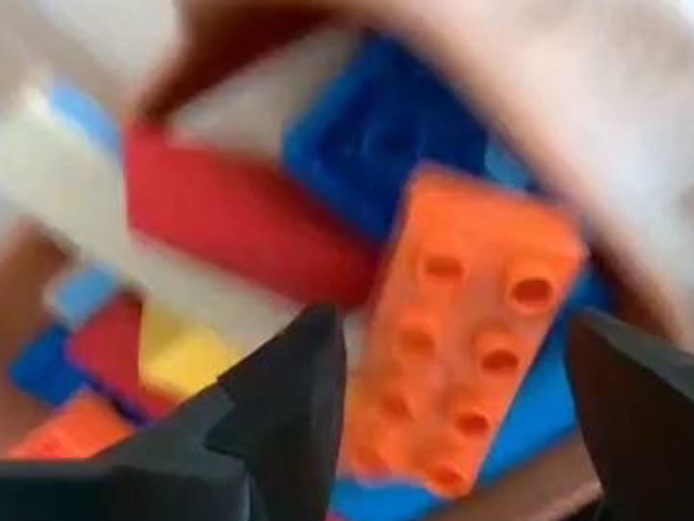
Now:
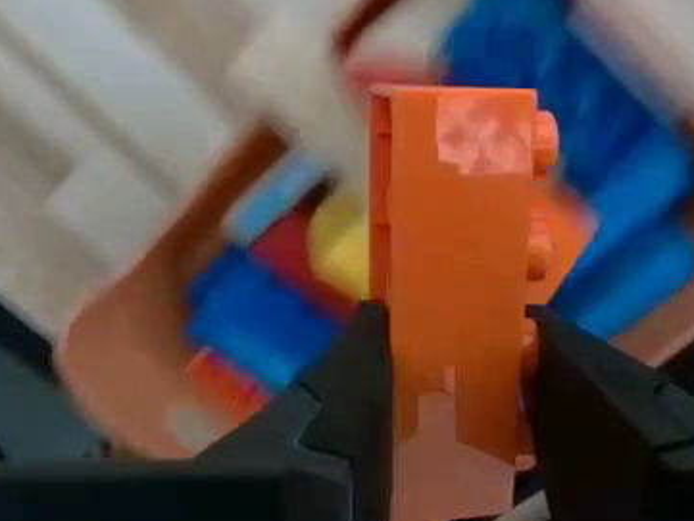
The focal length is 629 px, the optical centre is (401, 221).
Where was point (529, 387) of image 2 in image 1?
on the gripper
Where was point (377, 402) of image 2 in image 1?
on the gripper
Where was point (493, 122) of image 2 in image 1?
moved
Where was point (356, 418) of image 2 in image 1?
on the gripper
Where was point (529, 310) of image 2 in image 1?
on the gripper
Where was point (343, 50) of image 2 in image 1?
[146, 131]
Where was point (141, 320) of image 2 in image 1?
out of view
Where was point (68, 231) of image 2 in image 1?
out of view
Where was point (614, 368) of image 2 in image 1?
on the gripper
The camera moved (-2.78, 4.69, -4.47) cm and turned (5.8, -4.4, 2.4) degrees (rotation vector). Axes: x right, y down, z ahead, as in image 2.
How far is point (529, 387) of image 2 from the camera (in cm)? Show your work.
In image 1: it moves with the camera, so can't triangulate
Depth ≈ 9.2 cm
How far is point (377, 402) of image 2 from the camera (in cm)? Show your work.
In image 1: it moves with the camera, so can't triangulate
Depth ≈ 7.8 cm
